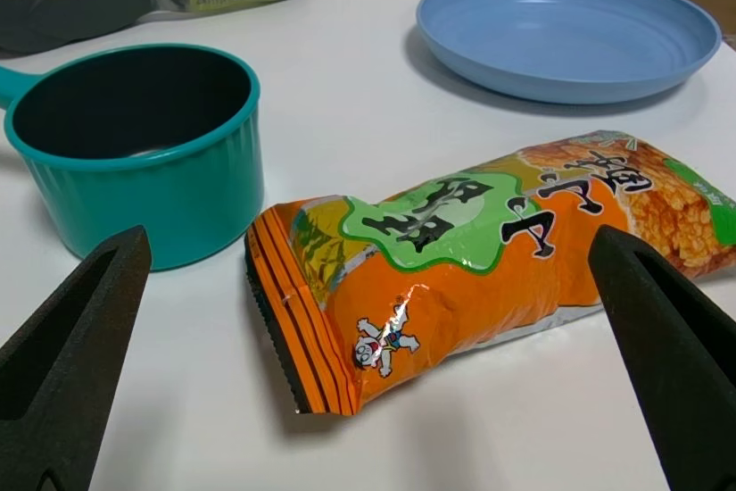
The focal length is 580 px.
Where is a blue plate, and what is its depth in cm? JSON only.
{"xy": [567, 32], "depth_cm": 44.0}
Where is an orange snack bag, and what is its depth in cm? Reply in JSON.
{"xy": [500, 237], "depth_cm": 19.5}
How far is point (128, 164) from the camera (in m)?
0.221
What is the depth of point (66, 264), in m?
0.275
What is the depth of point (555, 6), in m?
0.464
